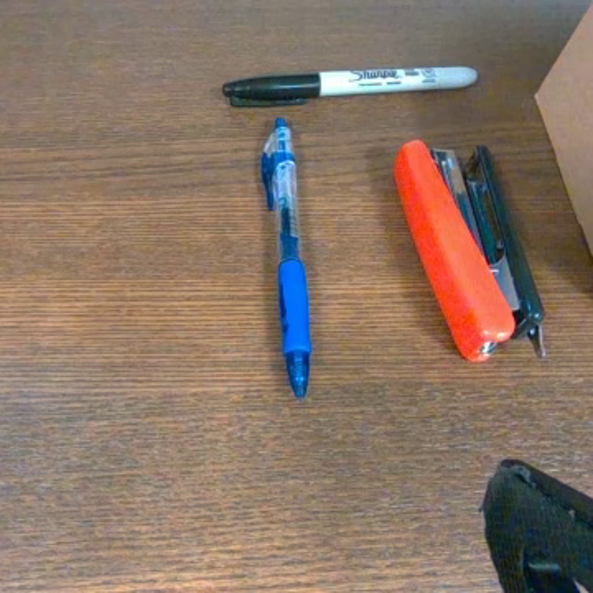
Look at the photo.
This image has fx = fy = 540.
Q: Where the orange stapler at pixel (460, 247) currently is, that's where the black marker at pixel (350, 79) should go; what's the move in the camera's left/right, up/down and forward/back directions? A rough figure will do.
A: Right: 29 mm, then down: 94 mm, then back: 66 mm.
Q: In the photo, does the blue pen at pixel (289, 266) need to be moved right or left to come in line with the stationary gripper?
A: Left.
